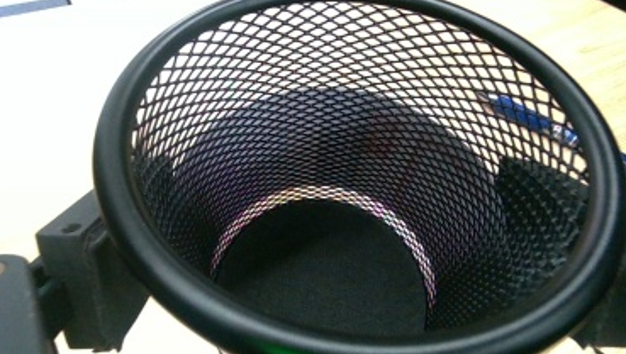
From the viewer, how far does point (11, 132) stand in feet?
0.782

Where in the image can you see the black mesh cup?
(358, 197)

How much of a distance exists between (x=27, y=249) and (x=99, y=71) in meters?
0.152

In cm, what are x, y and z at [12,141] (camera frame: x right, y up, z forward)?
(-19.4, 2.3, 23.4)

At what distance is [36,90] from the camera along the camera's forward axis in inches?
10.41

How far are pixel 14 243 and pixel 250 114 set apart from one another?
6.54 inches

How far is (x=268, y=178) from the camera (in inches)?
5.47

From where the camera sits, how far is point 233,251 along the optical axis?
136 millimetres

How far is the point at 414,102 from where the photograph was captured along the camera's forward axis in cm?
11.9

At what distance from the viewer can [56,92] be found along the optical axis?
265mm

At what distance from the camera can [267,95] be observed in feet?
0.383

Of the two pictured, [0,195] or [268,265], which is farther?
[0,195]

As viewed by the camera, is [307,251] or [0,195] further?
[0,195]

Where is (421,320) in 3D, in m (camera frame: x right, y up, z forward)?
(0.036, -0.048, 0.123)

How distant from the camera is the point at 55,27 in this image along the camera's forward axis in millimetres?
315

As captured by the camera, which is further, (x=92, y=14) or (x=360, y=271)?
(x=92, y=14)

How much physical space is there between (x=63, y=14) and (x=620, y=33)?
52.7 cm

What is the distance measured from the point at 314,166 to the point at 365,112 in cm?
3.0
